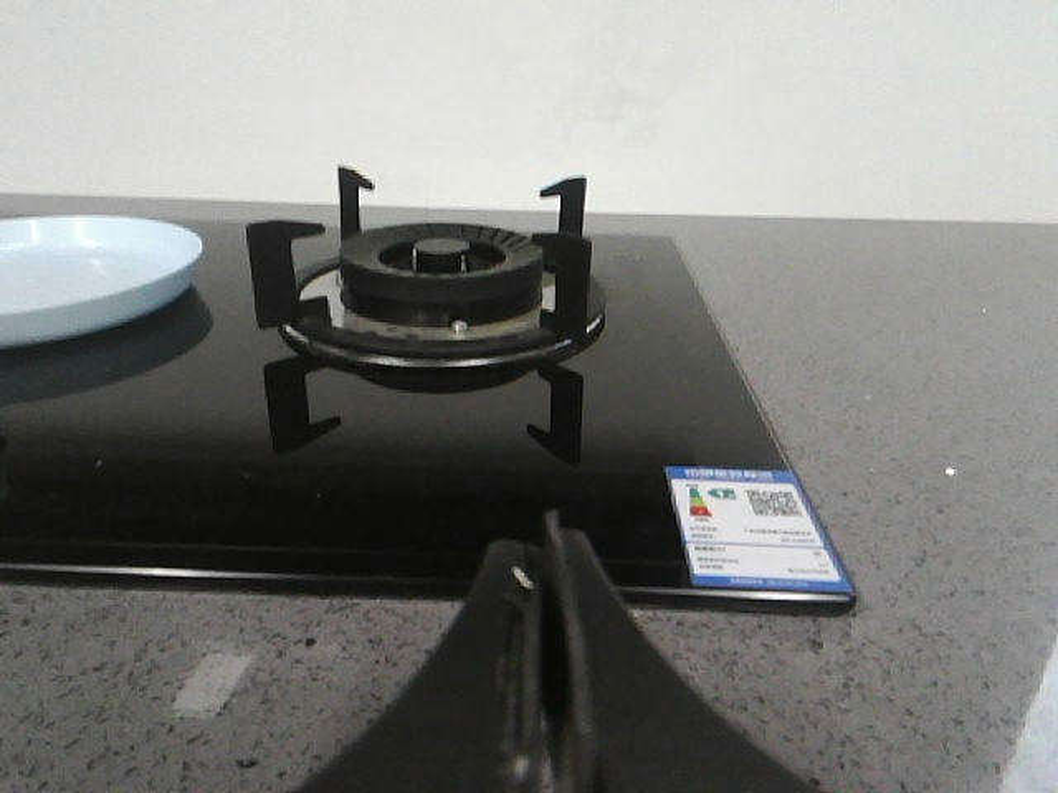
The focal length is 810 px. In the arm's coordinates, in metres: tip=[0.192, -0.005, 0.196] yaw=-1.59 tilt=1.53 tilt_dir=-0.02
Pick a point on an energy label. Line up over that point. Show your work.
Energy label: at (756, 527)
Going straight down, the gripper lands: below the picture
Error right in the picture ≈ 0.071 m
Error up in the picture ≈ 0.129 m
Picture right, in the arm's axes = (cos(yaw), sin(yaw)) = (cos(-1.59), sin(-1.59)) = (-0.019, -1.000)
Picture up, in the arm's axes = (-sin(yaw), cos(yaw)) = (1.000, -0.019)
Move = error right * picture right + error up * picture up = 0.071 * (-0.019, -1.000) + 0.129 * (1.000, -0.019) = (0.128, -0.073) m
Target = tip + move = (0.192, -0.005) + (0.128, -0.073) = (0.320, -0.078) m
Distance to move = sqrt(0.128^2 + (-0.073)^2) = 0.147 m
Already lined up (within 0.02 m)? 0.147 >= 0.02, so no
